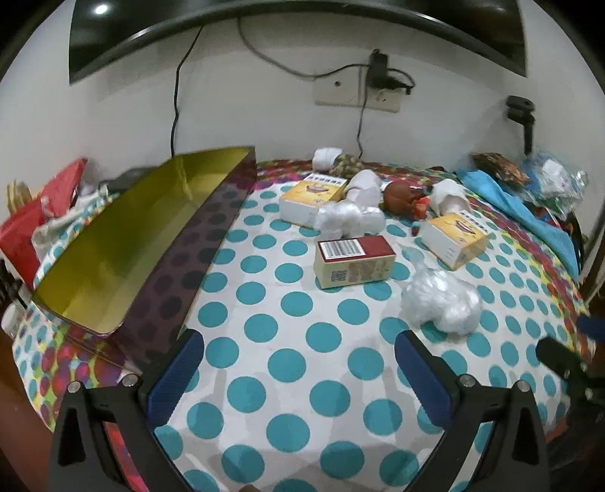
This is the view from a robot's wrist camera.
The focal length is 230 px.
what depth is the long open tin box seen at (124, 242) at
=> 240 mm.
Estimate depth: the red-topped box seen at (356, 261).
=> 174 mm.
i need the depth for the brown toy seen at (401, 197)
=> 252 mm.
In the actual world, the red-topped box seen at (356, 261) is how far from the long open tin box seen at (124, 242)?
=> 278 mm.
